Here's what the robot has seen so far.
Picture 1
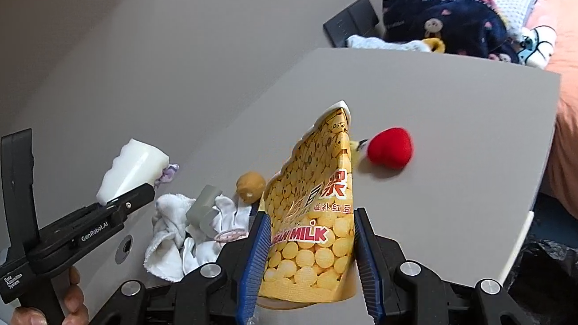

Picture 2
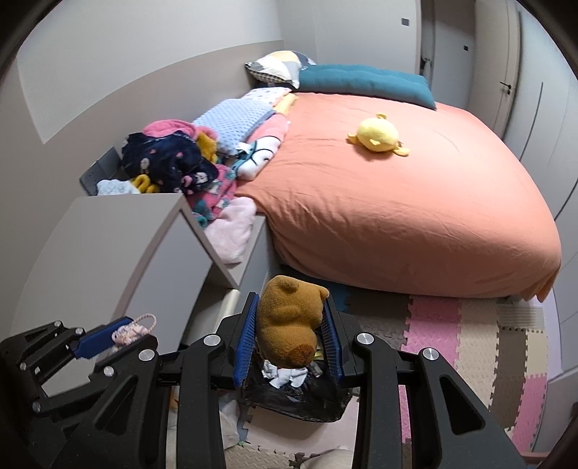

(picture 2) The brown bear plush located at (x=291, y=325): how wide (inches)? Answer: 1.1 inches.
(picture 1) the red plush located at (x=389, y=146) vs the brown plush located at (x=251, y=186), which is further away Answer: The brown plush.
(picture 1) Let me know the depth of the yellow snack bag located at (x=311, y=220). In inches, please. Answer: 4.3 inches.
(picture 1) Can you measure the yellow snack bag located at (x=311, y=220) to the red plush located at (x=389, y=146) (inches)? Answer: 6.8 inches.
